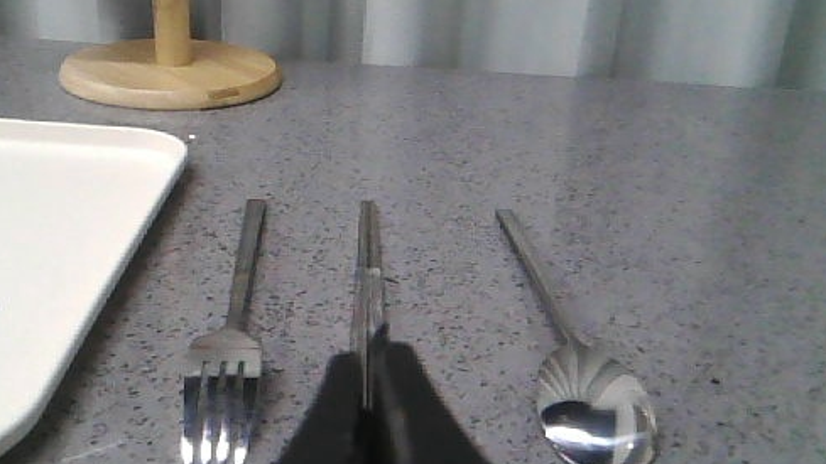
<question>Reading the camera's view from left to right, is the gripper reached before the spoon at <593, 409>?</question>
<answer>yes</answer>
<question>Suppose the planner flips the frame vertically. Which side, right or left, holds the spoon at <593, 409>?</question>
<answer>right</answer>
